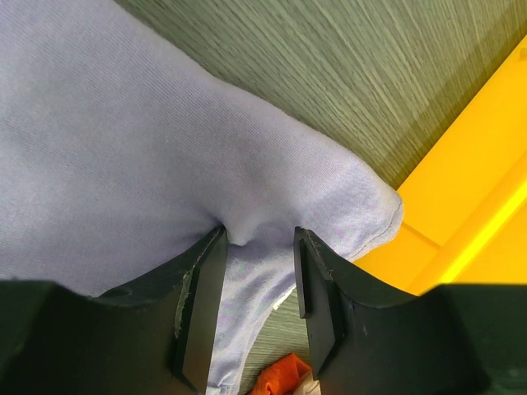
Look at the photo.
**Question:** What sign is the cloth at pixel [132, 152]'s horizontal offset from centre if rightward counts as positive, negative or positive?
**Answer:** negative

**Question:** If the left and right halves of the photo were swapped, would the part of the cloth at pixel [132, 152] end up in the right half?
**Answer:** yes

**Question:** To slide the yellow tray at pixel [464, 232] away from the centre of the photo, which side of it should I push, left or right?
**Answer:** left

